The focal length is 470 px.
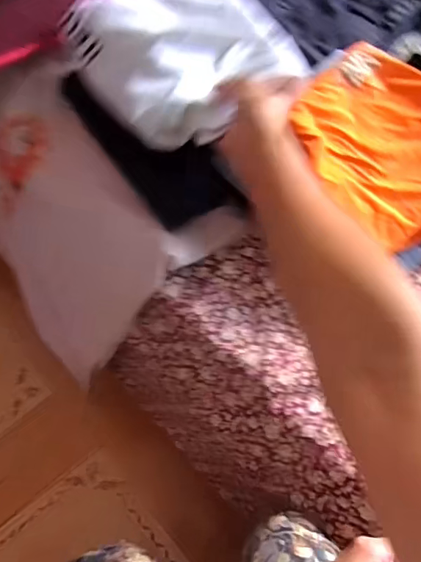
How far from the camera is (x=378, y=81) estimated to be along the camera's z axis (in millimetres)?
541

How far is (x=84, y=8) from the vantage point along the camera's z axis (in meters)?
0.535

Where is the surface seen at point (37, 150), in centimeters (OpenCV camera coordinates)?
(-19.8, -14.9, 56.3)

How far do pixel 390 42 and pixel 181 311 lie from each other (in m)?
0.490

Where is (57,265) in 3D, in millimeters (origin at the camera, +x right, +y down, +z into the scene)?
(-181, -18, 574)

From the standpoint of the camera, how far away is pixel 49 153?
553 millimetres

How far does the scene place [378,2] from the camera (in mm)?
678

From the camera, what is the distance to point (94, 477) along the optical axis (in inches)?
31.35

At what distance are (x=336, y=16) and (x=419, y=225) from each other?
1.136 ft

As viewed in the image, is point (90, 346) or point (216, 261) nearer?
point (216, 261)

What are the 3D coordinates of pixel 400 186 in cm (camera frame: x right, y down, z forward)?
(20.1, -9.9, 49.4)

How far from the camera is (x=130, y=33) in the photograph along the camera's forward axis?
51.1 cm

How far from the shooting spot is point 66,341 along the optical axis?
1.993 ft

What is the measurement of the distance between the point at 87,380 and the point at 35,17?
0.432m

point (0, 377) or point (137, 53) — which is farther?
point (0, 377)

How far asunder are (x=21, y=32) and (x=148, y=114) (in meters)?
0.218

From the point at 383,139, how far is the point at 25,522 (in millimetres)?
762

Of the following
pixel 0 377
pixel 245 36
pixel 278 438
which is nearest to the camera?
pixel 278 438

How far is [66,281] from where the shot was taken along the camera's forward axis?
0.578 meters

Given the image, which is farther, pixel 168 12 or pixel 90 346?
pixel 90 346

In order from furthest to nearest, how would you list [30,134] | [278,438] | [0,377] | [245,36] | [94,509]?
[0,377] → [94,509] → [30,134] → [245,36] → [278,438]

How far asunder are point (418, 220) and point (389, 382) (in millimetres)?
318

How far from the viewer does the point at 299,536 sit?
15.87 inches
